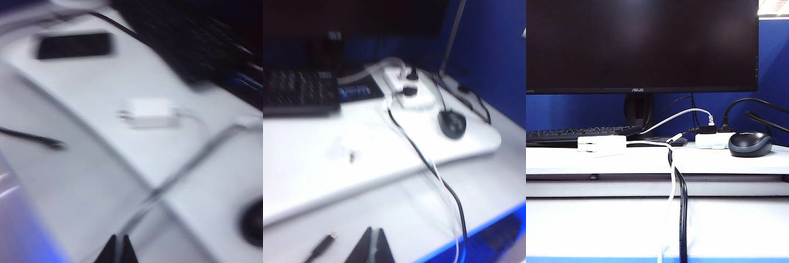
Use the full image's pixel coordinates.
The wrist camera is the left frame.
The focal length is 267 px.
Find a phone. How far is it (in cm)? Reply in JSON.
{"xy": [72, 46], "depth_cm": 57.2}
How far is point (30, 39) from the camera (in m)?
0.60
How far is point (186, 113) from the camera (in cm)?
46.4
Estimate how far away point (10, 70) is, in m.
0.58
